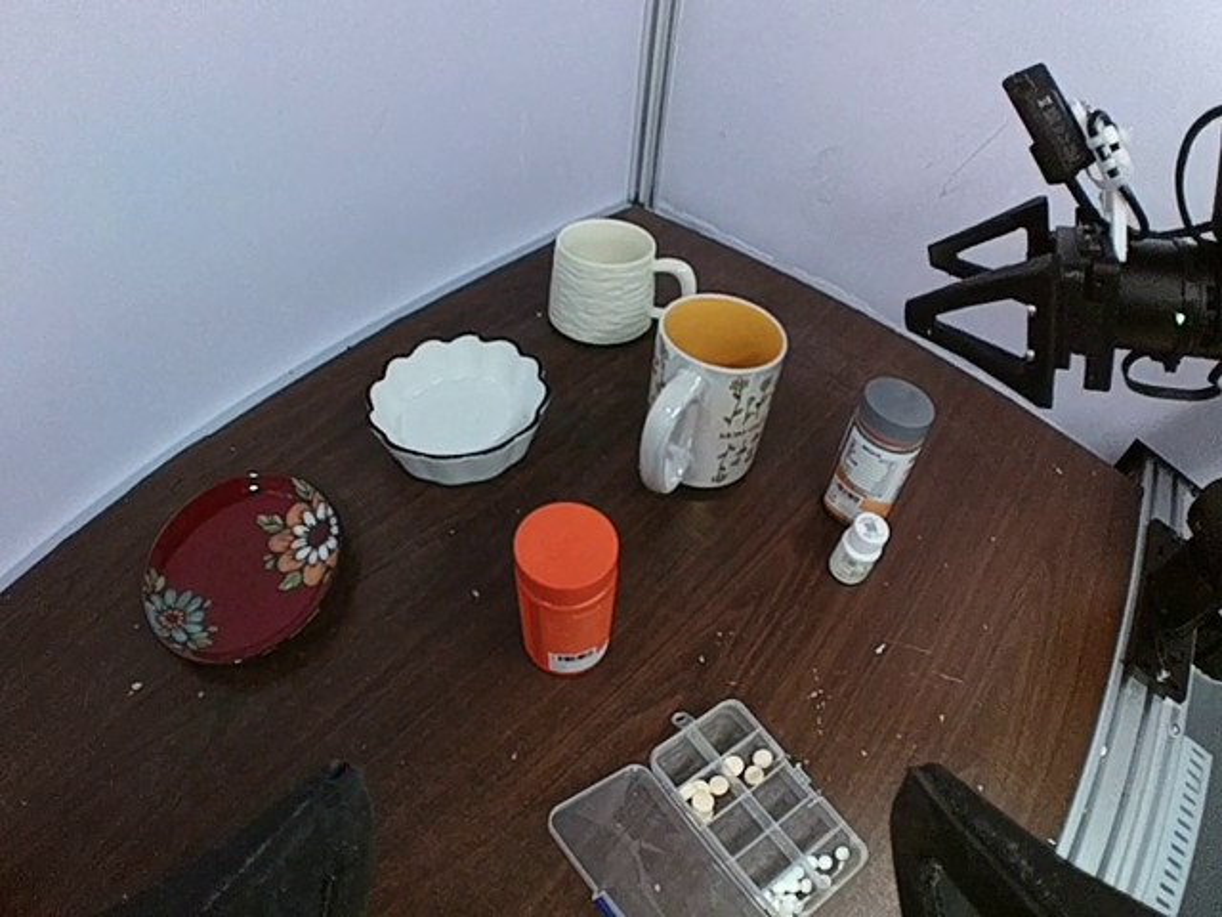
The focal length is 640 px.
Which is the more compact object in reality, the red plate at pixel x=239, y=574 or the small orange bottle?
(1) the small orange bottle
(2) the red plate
1
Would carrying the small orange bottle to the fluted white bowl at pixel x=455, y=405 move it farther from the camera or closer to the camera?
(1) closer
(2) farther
2
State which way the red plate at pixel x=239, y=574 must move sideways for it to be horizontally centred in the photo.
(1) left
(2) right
2
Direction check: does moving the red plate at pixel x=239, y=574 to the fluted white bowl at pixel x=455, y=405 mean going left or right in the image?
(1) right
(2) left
1
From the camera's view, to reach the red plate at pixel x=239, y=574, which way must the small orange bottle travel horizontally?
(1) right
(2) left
2
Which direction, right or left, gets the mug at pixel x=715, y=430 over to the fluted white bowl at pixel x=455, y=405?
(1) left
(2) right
1
